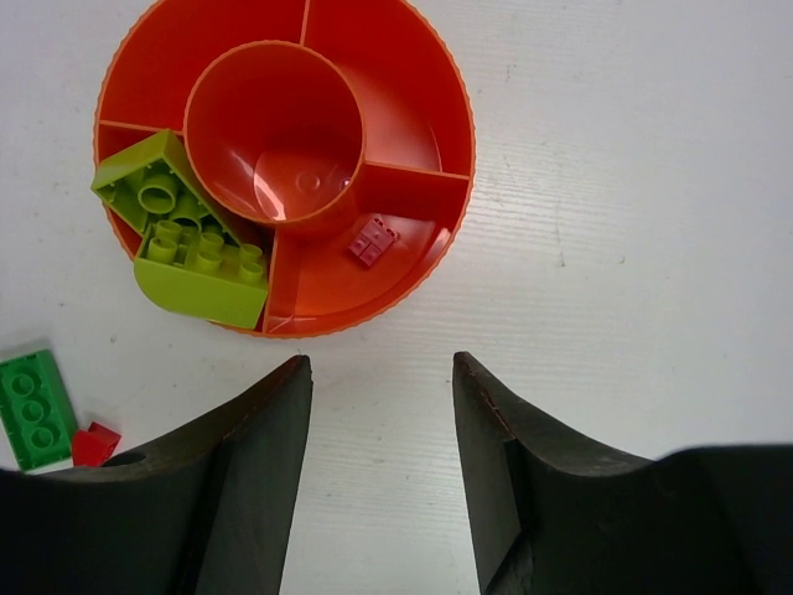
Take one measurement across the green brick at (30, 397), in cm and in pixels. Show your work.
True size ≈ 6.2 cm
Endpoints: (17, 358), (53, 461)
Apparent size = sqrt((53 - 17)^2 + (461 - 358)^2) = 109 px
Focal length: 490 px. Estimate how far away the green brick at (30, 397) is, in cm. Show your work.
Depth = focal length * true size / apparent size = 490 * 6.2 / 109 = 27.9 cm
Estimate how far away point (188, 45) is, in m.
0.21
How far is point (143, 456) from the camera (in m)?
0.07
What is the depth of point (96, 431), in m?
0.28
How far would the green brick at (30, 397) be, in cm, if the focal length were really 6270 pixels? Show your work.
Depth = focal length * true size / apparent size = 6270 * 6.2 / 109 = 356.6 cm
